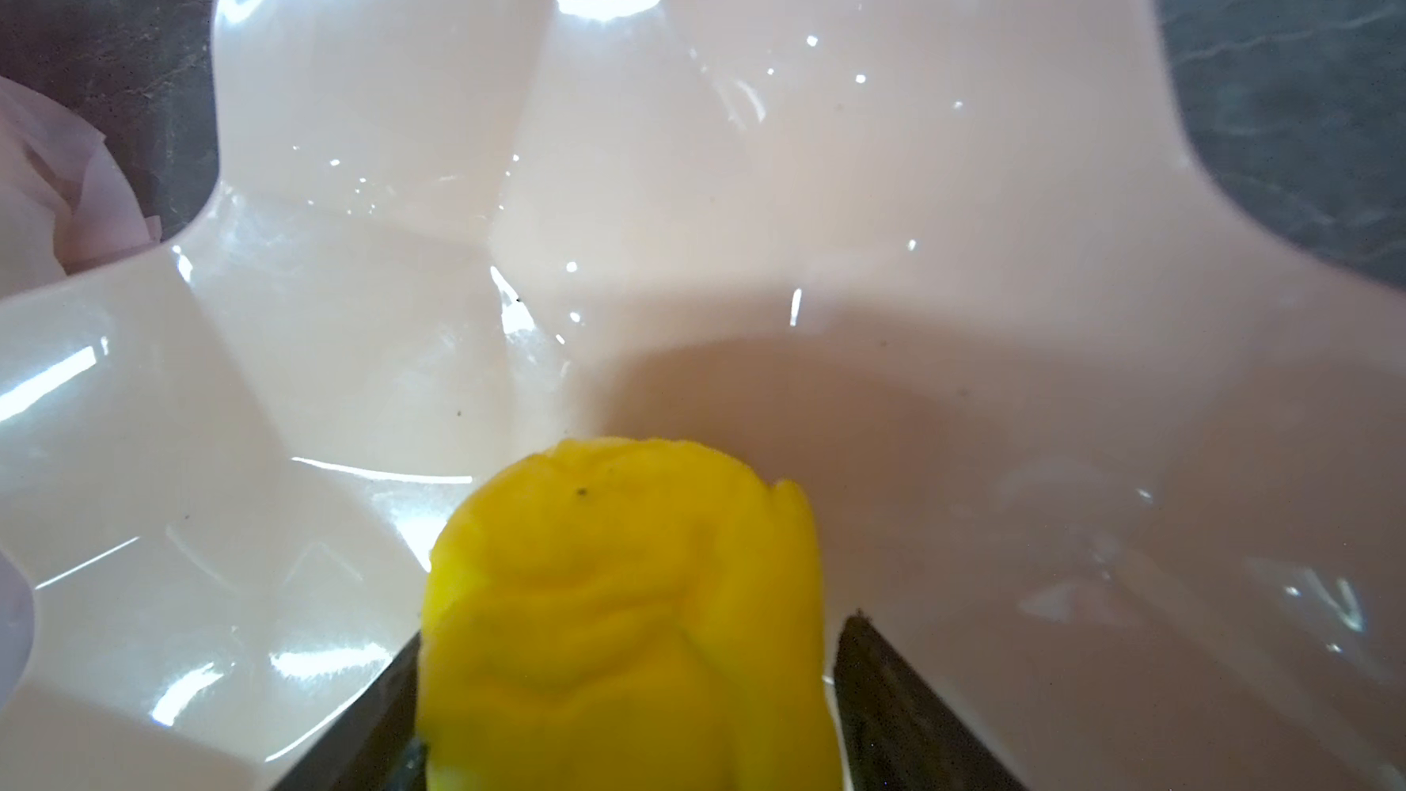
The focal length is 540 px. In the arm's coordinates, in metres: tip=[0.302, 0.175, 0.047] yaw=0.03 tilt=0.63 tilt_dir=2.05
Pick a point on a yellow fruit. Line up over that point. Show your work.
Yellow fruit: pixel (609, 549)
Going straight down, the gripper lands at: (630, 657)
Error right in the image ≈ 0.004 m
Error up in the image ≈ 0.023 m
Image right, in the arm's axes = (cos(yaw), sin(yaw)) = (cos(0.03), sin(0.03)) = (1.000, 0.030)
Image up, in the arm's axes = (-sin(yaw), cos(yaw)) = (-0.030, 1.000)
Move = error right * image right + error up * image up = 0.004 * (1.000, 0.030) + 0.023 * (-0.030, 1.000) = (0.003, 0.023) m
Target = tip + move = (0.302, 0.175) + (0.003, 0.023) = (0.305, 0.198) m
Length of the move = sqrt(0.003^2 + 0.023^2) = 0.023 m
Already lined up (within 0.02 m)? 0.023 >= 0.02, so no
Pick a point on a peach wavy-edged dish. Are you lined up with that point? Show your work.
Peach wavy-edged dish: pixel (708, 218)
Going straight down, the gripper lands at: (630, 657)
Error right in the image ≈ 0.015 m
Error up in the image ≈ 0.073 m
Image right, in the arm's axes = (cos(yaw), sin(yaw)) = (cos(0.03), sin(0.03)) = (1.000, 0.030)
Image up, in the arm's axes = (-sin(yaw), cos(yaw)) = (-0.030, 1.000)
Move = error right * image right + error up * image up = 0.015 * (1.000, 0.030) + 0.073 * (-0.030, 1.000) = (0.013, 0.073) m
Target = tip + move = (0.302, 0.175) + (0.013, 0.073) = (0.315, 0.248) m
Length of the move = sqrt(0.013^2 + 0.073^2) = 0.074 m
Lined up (within 0.02 m)? 0.074 >= 0.02, so no
